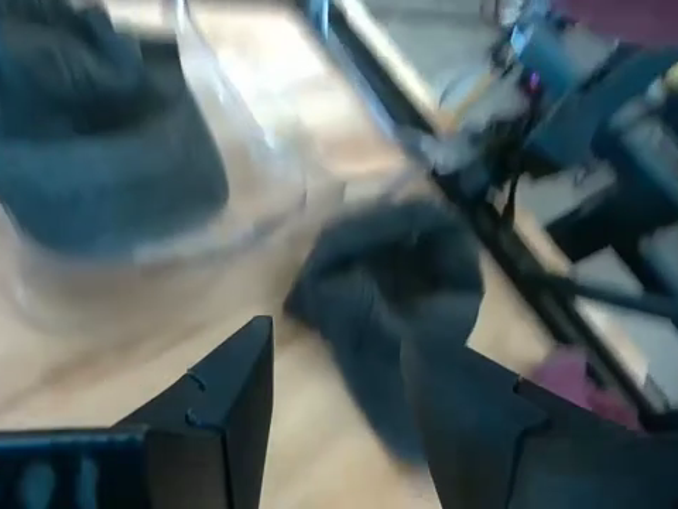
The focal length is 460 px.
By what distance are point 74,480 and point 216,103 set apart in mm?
460

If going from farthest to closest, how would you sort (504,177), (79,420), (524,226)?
(524,226) → (504,177) → (79,420)

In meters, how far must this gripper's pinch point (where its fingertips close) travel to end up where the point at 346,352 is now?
0.260

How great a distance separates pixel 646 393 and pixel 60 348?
0.678 meters

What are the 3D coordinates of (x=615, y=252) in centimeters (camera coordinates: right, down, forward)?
(48.8, -0.4, 84.9)

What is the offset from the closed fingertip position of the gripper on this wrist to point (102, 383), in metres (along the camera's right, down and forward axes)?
(-0.144, 0.058, 0.154)

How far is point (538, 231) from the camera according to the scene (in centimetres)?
72.2

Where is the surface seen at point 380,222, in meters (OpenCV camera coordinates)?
(0.035, -0.027, 0.397)

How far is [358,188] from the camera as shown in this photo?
514 mm

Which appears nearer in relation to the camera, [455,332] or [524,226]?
[455,332]

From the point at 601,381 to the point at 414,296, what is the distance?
32.2cm

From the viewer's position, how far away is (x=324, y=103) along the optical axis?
1.844 ft

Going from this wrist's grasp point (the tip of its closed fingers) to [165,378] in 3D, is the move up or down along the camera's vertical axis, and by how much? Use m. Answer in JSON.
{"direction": "down", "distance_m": 0.060}

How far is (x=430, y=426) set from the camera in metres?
0.091

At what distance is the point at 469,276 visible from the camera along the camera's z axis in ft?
1.390

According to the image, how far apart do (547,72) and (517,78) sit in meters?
0.068

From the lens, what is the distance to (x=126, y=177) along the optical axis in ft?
0.883

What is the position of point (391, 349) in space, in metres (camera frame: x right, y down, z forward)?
(0.040, 0.073, 0.354)

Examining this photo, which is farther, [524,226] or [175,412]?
[524,226]

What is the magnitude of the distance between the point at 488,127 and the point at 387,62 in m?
0.227

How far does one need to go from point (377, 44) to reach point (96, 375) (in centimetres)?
64.2

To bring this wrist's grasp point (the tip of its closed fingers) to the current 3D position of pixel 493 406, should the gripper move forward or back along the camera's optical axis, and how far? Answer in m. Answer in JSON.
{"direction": "back", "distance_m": 0.041}

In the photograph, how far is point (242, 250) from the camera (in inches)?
14.79

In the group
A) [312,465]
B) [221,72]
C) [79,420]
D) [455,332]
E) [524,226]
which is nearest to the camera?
[79,420]

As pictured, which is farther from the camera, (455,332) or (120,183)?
(455,332)

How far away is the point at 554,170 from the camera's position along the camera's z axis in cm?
53.7

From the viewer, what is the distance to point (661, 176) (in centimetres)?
76.8
